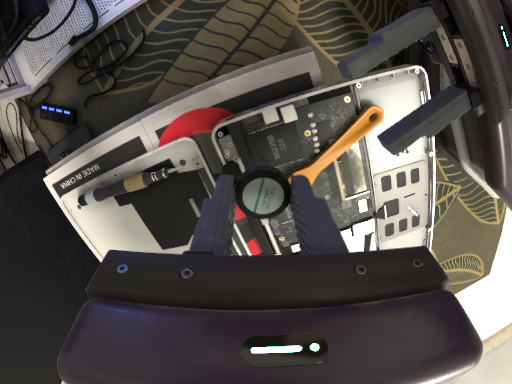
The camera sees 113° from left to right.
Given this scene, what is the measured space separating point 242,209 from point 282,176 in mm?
33

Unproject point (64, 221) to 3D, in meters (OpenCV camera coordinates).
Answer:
(-0.436, 0.067, 0.480)

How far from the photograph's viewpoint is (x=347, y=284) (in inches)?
2.59

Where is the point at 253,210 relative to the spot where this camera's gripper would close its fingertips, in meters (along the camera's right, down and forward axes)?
(-0.006, 0.014, -0.002)

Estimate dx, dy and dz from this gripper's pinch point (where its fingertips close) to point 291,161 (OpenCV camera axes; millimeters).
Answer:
(31, -29, 94)

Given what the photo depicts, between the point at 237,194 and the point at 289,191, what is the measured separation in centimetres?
3.1

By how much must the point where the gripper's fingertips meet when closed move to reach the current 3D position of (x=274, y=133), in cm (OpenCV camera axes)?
(1.3, -5.4, 8.0)

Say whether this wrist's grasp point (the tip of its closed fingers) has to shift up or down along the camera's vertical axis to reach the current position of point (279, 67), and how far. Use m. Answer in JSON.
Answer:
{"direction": "up", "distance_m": 0.116}

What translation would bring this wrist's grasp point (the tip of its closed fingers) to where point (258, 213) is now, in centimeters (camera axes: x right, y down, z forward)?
(-0.3, 1.5, -0.1)

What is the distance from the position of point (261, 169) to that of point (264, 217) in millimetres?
32

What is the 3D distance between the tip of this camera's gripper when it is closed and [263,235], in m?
0.139

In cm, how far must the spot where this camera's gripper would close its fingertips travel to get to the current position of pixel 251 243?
17.9

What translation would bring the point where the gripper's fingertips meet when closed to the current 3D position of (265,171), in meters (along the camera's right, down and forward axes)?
(0.001, -0.010, -0.015)

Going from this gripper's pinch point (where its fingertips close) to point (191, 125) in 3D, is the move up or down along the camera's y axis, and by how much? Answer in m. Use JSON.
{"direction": "up", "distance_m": 0.066}

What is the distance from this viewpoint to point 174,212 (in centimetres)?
30.3

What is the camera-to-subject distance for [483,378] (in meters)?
0.917

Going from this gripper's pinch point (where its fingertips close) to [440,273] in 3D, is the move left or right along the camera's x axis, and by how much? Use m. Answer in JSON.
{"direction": "right", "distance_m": 0.054}

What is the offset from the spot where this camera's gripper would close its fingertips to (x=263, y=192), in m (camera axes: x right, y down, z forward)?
(0.000, 0.002, -0.008)

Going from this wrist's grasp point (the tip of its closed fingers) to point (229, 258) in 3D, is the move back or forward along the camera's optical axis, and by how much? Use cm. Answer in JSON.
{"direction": "back", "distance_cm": 8.8}

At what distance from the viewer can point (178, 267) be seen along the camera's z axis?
71 millimetres
